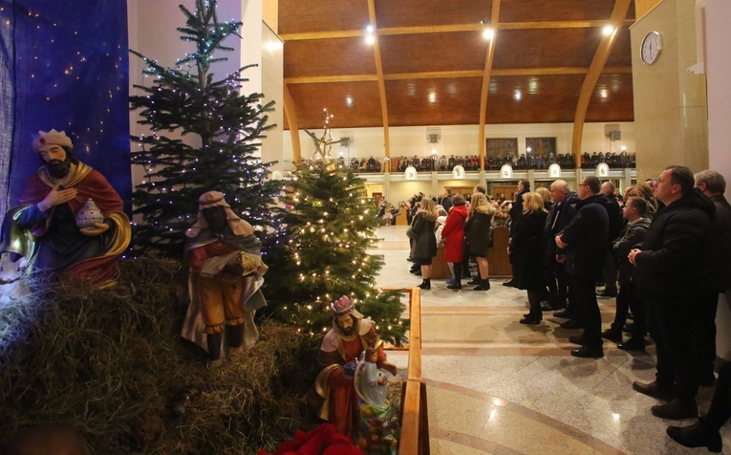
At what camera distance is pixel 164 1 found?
3316 millimetres

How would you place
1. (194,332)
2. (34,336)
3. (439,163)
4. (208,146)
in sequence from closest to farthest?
(34,336)
(194,332)
(208,146)
(439,163)

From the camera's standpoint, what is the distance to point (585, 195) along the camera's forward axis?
12.3ft

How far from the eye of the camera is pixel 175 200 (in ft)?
7.96

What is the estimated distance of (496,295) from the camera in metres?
5.99

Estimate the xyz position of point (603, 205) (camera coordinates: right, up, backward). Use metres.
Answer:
(2.44, 0.23, -4.03)

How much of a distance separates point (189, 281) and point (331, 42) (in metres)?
17.6

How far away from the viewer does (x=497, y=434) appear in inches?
100

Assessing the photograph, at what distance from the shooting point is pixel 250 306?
2.13 metres

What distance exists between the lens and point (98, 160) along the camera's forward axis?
256 cm

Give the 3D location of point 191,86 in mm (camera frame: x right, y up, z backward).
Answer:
(-1123, 910, -2537)

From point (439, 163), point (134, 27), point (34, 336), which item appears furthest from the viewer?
point (439, 163)

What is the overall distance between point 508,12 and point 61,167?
1824 centimetres

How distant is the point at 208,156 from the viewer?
2.48 meters

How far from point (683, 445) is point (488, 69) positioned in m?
18.4

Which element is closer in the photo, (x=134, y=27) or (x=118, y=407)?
(x=118, y=407)

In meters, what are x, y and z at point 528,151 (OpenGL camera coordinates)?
(9.78, 4.54, -23.50)

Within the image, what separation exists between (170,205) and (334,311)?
1.28 meters

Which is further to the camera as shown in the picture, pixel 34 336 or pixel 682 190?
pixel 682 190

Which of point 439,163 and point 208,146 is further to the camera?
point 439,163

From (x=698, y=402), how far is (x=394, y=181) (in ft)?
70.2

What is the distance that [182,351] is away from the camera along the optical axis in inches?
80.6

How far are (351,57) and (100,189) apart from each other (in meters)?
18.2
